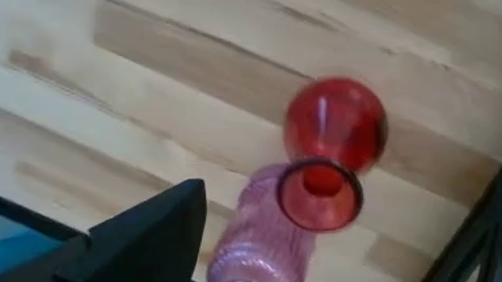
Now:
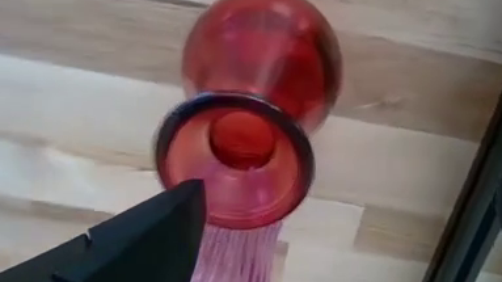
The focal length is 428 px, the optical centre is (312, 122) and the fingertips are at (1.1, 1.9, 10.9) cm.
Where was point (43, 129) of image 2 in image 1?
[171, 127]
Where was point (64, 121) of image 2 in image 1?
[188, 126]
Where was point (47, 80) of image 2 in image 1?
[186, 97]
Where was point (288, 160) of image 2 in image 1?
[348, 198]
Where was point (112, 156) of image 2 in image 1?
[211, 156]
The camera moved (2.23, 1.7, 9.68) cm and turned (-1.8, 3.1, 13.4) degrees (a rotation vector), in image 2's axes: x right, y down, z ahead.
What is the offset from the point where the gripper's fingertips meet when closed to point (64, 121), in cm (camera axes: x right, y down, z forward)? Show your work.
Match in image 1: (188, 126)
Lens distortion: small
Without the rotation = (188, 126) rotated by (1.8, -3.1, -13.4) degrees = (166, 144)
Shift in x = 166 - 64 = 102 px
Pixels from centre = 166 - 312 = -146 px
Depth = (focal length × move right - pixels from centre × move ahead) / shift = (428 × 2.23 - (-146) × 9.68) / 102 = (954.44 - (-1413.28)) / 102 = 2367.72 / 102 = 23.2 cm
Right of the camera = (x - centre x) × depth / focal length = (64 - 312) × 23.2 / 428 = -13.4 cm
Down from the camera = (y - centre y) × depth / focal length = (121 - 122) × 23.2 / 428 = -0.1 cm
Offset = (right, down, depth) - fingertips = (-13.4, -0.1, 23.2) - (1.1, 1.9, 10.9) = (-14.5, -2.0, 12.3) cm
Between the fingers? no
